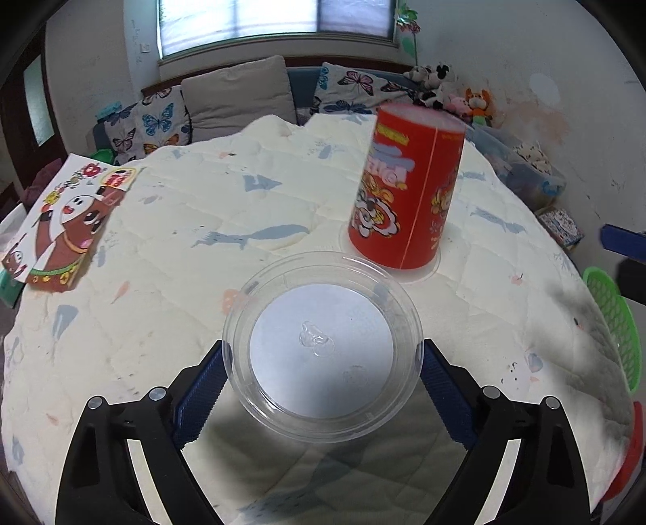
How far is the point at x=261, y=463 from me, looking through this camera (meters)? 0.106 meters
At what distance from the camera does the point at x=319, y=193 appear (meters)? 0.256 meters
How far is the point at x=276, y=137 from where the picture was taken (meters)? 0.347 meters
what is the distance from camera to the point at x=401, y=424 minus the distance to the point at x=320, y=410
Give it in meters. 0.021 meters
How far away from the viewer does the point at x=271, y=456 sit (meters)? 0.109 meters
Check: the point at x=149, y=175 nearer than 0.7 meters to camera? Yes or no? yes
